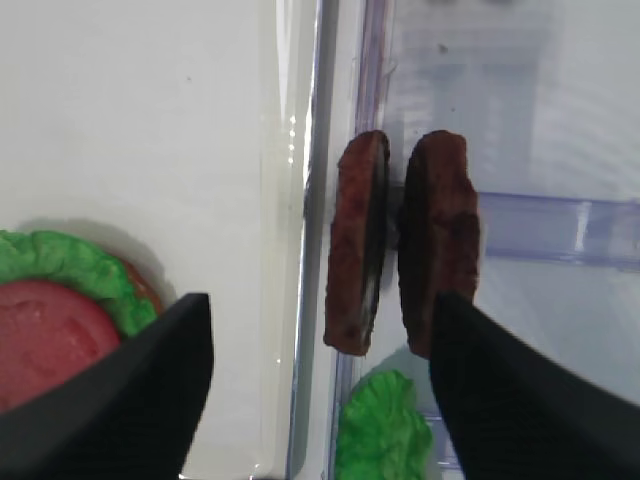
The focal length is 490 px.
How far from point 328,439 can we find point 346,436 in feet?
0.07

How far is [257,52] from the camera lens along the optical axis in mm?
234

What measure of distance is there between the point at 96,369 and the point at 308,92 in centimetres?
18.1

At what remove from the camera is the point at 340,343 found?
0.17 meters

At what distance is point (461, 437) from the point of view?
0.335ft

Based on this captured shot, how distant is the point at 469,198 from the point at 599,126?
4.88 inches

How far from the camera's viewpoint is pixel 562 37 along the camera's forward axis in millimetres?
231

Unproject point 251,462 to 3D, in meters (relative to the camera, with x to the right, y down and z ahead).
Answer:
(-0.041, 0.137, 0.284)

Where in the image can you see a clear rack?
(560, 225)

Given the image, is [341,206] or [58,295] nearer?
[341,206]

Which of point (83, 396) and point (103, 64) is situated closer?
point (83, 396)

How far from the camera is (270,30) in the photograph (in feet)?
0.76

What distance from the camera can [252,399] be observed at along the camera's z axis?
275mm

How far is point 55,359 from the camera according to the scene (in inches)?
9.39

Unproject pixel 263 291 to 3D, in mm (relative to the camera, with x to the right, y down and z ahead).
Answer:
(-32, 36, 261)

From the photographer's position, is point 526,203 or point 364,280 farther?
point 526,203

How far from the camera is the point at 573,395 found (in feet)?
0.24

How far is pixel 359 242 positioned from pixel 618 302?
0.18m
